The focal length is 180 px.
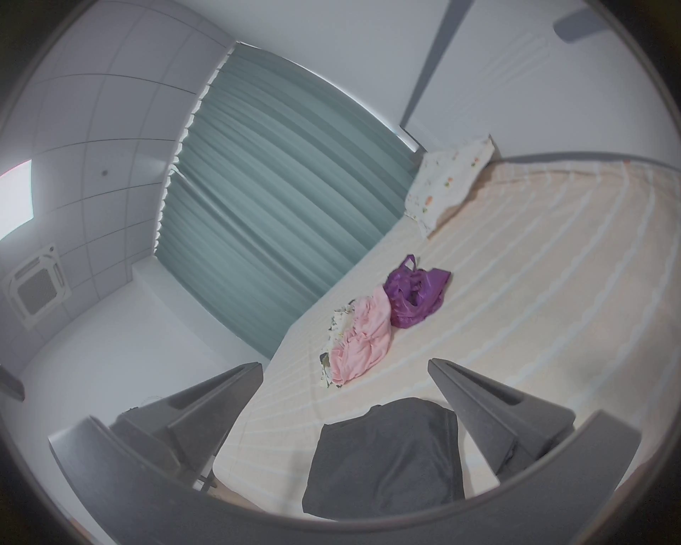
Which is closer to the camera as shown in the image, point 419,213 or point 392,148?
point 419,213

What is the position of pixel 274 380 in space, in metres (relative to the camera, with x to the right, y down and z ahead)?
(-0.401, 0.658, 0.999)

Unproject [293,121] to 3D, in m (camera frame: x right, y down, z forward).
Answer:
(-0.419, -1.354, 1.333)

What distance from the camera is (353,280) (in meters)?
1.194

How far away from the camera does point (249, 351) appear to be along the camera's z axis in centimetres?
260.4

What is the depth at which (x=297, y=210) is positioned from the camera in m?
1.686

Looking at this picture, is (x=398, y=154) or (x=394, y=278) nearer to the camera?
(x=394, y=278)

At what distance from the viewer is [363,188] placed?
1518mm

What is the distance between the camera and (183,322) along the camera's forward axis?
2.140 meters

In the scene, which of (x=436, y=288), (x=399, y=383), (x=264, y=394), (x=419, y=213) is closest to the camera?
(x=399, y=383)

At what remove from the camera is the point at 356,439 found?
26.6cm

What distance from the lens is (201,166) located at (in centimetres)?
159.4

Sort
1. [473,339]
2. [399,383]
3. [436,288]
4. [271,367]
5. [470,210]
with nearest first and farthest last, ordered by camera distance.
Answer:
1. [473,339]
2. [399,383]
3. [436,288]
4. [470,210]
5. [271,367]

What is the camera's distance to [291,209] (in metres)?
1.687

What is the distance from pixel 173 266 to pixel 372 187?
3.098m

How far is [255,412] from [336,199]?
169.9cm

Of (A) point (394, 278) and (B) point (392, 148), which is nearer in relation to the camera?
(A) point (394, 278)

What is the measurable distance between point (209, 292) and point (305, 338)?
2.111 m

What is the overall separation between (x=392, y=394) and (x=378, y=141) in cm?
169.6

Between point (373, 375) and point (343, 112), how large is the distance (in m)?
1.825

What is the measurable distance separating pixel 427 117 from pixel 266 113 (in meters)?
1.478

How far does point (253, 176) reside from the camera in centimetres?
158.8

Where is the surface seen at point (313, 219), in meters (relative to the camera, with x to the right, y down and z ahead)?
(-0.249, -0.504, 1.702)
